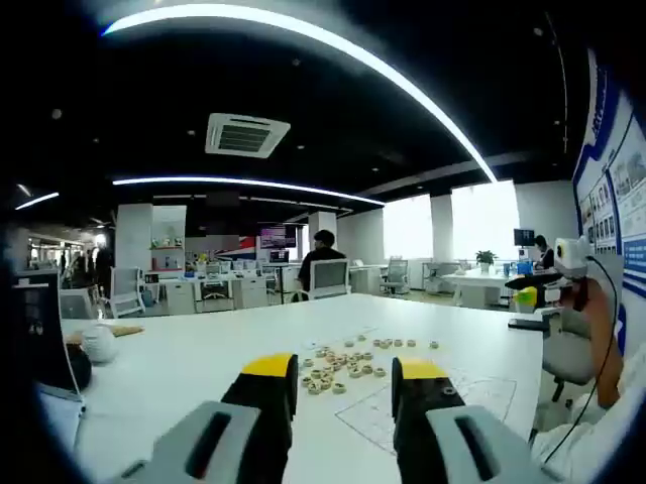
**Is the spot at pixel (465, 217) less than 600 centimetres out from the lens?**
yes

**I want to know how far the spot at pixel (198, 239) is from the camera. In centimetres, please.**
Looks like 468.6 centimetres.

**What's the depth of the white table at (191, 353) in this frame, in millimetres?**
Approximately 469 millimetres.

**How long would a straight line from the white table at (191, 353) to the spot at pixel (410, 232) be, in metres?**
Approximately 5.672 metres.

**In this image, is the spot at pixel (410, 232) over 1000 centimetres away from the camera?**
no

